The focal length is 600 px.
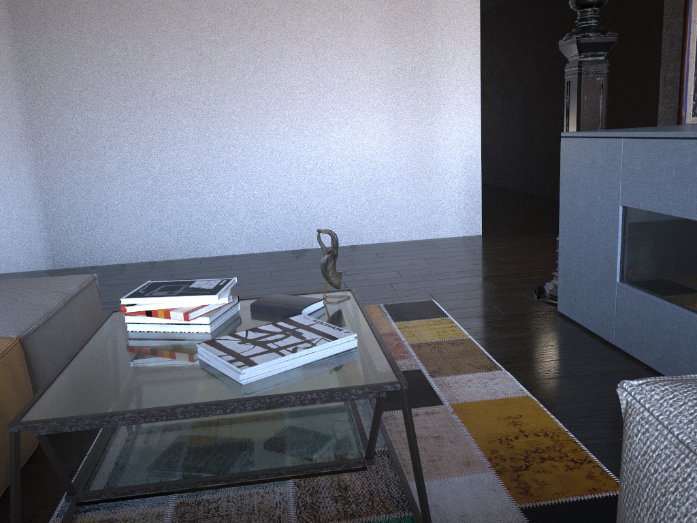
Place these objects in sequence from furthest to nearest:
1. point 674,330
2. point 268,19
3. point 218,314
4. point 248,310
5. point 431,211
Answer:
point 431,211 → point 268,19 → point 674,330 → point 248,310 → point 218,314

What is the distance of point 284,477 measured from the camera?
128 cm

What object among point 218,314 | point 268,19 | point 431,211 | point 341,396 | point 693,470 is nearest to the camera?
point 693,470

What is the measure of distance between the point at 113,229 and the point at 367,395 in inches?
152

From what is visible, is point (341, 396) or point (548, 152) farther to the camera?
point (548, 152)

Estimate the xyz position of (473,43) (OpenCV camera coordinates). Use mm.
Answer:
(959, -1701, 4637)

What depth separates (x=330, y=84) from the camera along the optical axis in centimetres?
456

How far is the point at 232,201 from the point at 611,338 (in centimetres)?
307

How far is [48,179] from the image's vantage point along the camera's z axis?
14.6ft

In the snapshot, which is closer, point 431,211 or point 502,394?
point 502,394

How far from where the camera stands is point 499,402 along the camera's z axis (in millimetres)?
1979

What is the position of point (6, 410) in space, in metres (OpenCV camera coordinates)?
(-0.92, 0.39, 1.61)

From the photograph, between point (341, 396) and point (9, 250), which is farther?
point (9, 250)

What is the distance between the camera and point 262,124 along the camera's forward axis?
456 centimetres

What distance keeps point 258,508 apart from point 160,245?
3.47 meters

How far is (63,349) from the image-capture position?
7.02ft

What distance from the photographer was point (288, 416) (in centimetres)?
155

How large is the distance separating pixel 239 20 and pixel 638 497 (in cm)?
445

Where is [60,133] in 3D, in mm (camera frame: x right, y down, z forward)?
(-2094, -956, 4385)

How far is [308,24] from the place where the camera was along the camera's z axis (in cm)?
445

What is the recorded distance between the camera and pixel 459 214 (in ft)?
16.1

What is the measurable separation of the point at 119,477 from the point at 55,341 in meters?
0.95

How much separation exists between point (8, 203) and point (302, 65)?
2.40m
